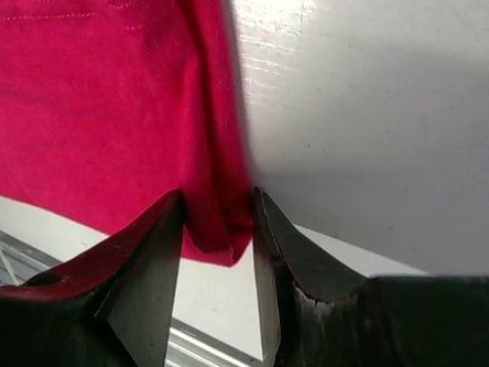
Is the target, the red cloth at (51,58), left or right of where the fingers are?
left
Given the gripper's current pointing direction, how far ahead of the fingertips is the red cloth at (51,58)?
1.4 inches
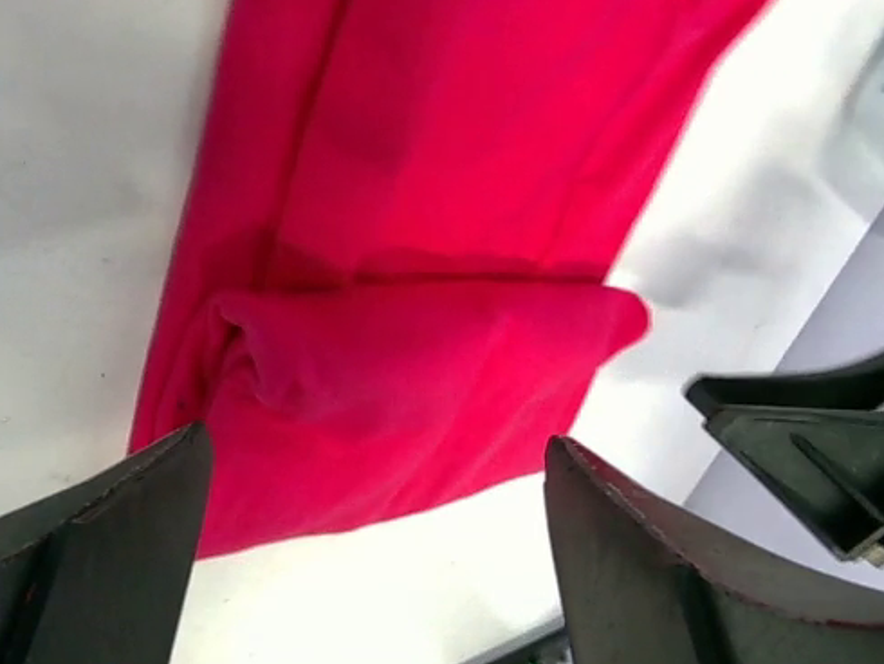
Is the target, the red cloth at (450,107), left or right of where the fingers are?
right
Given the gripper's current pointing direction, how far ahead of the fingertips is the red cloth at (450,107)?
5.1 inches
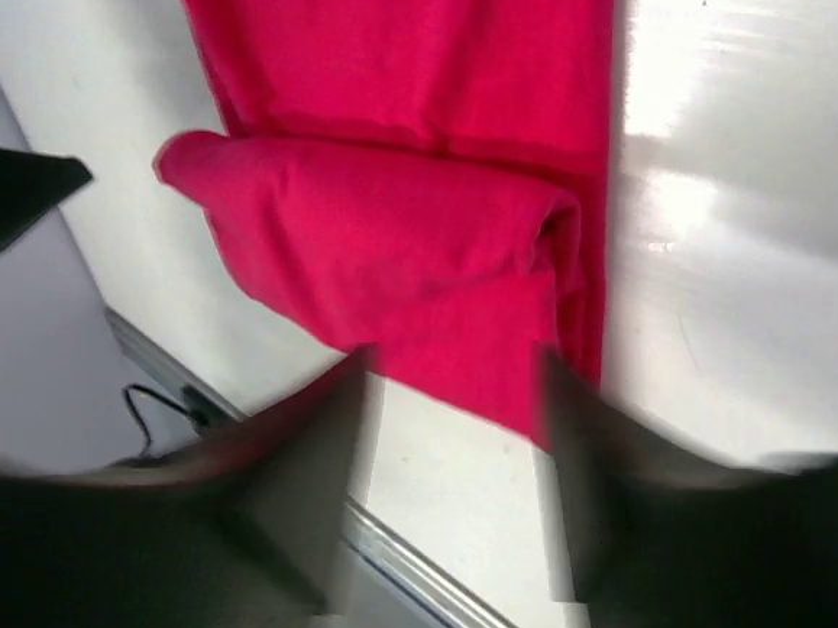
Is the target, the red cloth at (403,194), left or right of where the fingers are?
left
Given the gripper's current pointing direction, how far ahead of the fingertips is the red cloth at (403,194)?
3.1 inches
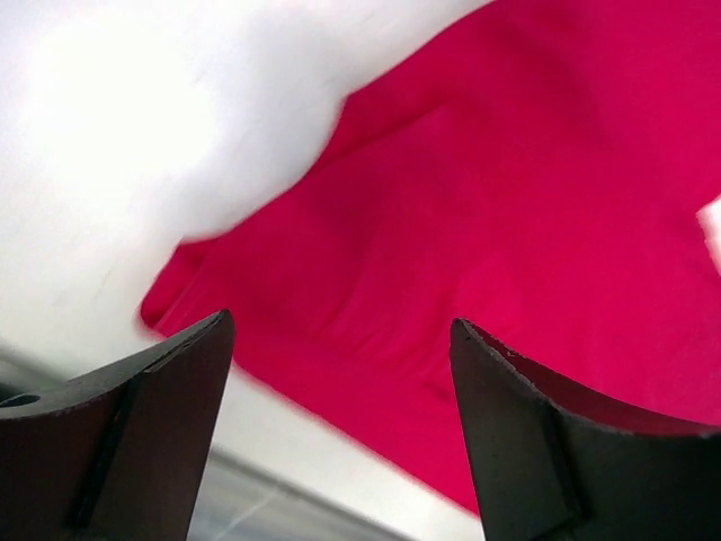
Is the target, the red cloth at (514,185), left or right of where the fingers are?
right
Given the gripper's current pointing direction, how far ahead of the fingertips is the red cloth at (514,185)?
6.2 inches
